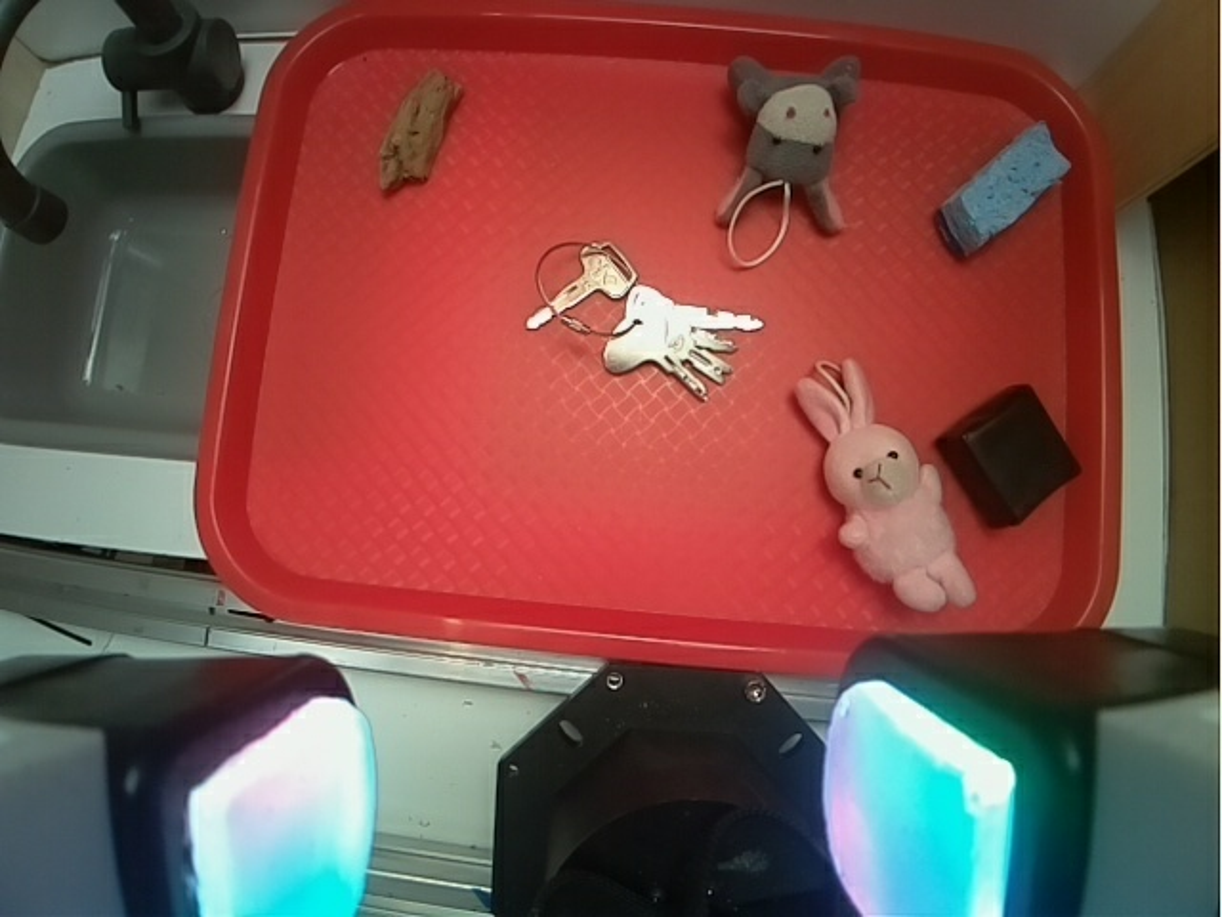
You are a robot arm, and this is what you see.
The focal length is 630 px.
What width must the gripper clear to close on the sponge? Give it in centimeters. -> Width-wise, the sponge comes in at 2.6 cm.
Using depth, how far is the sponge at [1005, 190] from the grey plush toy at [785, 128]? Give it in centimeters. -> The grey plush toy lies at a distance from the sponge of about 10.7 cm.
